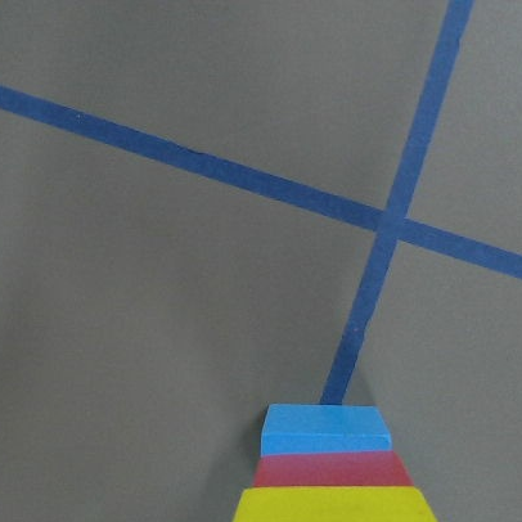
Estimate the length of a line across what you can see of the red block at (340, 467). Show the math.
Real size ≈ 5.0 cm
Opposite edges: (257, 469), (404, 467)
Apparent size = √((404 − 257)² + (469 − 467)²) = 147 px
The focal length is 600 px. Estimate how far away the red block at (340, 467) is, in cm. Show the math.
Distance from the camera = focal length × real size ÷ apparent size = 600 × 5.0 ÷ 147 = 20.4 cm
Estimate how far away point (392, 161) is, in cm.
26.1
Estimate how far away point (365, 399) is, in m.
0.270
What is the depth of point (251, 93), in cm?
26.1
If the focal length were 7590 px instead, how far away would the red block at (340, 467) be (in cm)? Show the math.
Distance from the camera = focal length × real size ÷ apparent size = 7590 × 5.0 ÷ 147 = 258.2 cm
